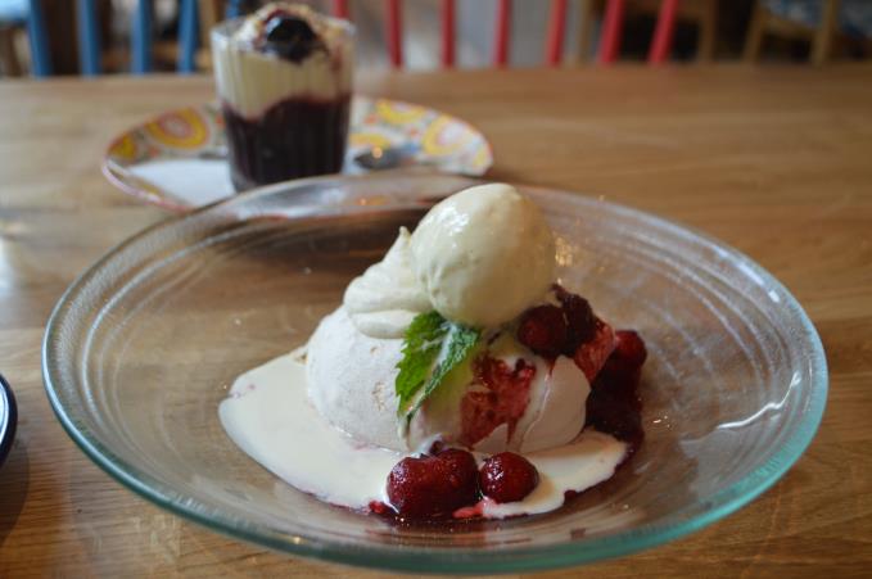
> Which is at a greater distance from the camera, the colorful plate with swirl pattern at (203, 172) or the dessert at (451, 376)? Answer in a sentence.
Looking at the colorful plate with swirl pattern at (203, 172) and the dessert at (451, 376), the one further back is the colorful plate with swirl pattern.
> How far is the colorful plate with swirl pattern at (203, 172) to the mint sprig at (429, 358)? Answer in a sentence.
The 3D distance between the colorful plate with swirl pattern at (203, 172) and the mint sprig at (429, 358) comes to 0.259 metres.
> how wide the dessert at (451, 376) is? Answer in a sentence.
The dessert at (451, 376) is roughly 0.145 metres across.
